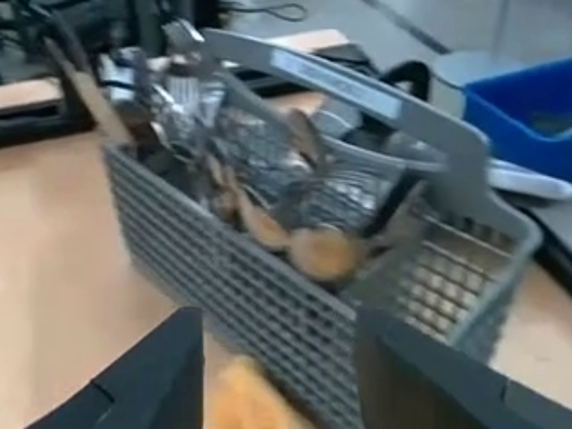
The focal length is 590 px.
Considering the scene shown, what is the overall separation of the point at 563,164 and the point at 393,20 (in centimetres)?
155.6

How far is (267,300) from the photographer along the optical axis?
0.367 m

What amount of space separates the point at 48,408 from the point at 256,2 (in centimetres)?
342.5

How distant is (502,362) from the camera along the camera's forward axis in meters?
0.455

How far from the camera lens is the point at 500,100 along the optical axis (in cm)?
222.3

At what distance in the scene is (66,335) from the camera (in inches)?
18.43

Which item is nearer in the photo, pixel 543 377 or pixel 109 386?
pixel 109 386

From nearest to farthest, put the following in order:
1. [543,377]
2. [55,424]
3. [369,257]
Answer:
[55,424]
[369,257]
[543,377]

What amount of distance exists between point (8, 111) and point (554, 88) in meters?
2.073

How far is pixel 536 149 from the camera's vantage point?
194.2 cm

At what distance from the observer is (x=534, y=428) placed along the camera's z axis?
6.5 cm

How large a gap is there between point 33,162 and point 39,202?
0.294 feet

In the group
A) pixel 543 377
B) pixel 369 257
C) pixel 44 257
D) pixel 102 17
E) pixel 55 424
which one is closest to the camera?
pixel 55 424

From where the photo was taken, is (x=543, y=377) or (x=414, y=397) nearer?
(x=414, y=397)

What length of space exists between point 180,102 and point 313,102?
35.5 centimetres

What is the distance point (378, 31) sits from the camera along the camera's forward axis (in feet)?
10.220

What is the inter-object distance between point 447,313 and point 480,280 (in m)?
0.033

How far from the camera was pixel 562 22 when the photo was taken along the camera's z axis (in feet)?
10.232

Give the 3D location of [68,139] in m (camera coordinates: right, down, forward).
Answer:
(-0.278, -0.096, 0.729)

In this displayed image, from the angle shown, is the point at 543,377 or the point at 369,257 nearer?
the point at 369,257

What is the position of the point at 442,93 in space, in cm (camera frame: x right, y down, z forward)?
(64.5, -50.6, 257.5)

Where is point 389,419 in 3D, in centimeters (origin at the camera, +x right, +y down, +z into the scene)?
(1.5, 3.0, 8.8)

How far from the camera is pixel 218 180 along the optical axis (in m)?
0.373
